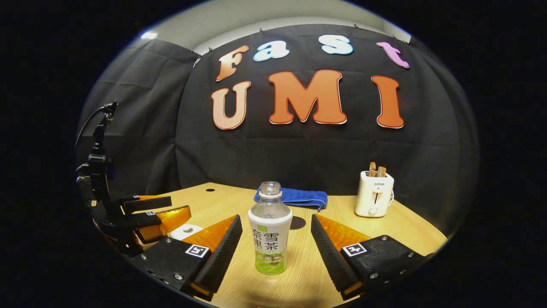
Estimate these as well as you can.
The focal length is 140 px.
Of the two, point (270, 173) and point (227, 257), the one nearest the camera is point (227, 257).
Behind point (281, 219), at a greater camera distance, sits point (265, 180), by 0.536 m.
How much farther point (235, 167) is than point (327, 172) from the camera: 0.153 m.
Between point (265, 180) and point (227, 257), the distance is 0.606 m.
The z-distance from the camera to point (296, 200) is 0.529 m.
